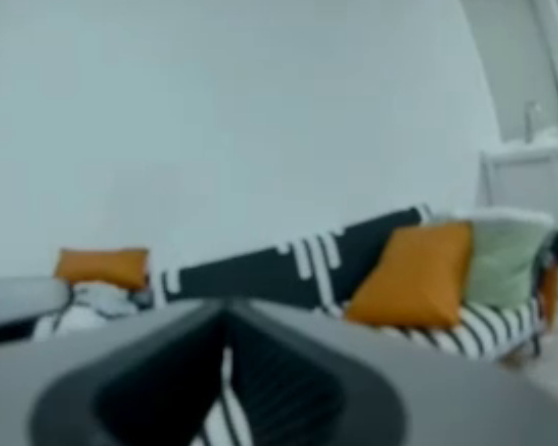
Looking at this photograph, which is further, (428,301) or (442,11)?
(442,11)

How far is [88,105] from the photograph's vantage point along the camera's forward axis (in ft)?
3.493

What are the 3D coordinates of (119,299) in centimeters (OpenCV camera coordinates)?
(-55.3, 29.4, 101.8)

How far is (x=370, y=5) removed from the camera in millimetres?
1390

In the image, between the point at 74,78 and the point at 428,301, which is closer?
the point at 428,301

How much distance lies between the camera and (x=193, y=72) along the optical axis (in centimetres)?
117.5

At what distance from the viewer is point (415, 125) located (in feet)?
5.003

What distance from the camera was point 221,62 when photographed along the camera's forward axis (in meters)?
1.205

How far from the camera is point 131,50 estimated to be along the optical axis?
1.084 m

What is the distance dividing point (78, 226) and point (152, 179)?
372 millimetres

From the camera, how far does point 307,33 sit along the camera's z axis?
1.303 m

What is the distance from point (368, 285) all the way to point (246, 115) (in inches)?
32.85

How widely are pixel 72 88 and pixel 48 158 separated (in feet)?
1.055

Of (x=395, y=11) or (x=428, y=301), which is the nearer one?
(x=428, y=301)

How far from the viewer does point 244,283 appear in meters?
1.244

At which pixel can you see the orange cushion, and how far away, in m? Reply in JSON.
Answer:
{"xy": [417, 275], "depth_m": 1.010}

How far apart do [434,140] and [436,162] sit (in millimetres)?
120

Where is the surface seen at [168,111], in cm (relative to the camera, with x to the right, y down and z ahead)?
(-45.9, -45.9, 116.7)
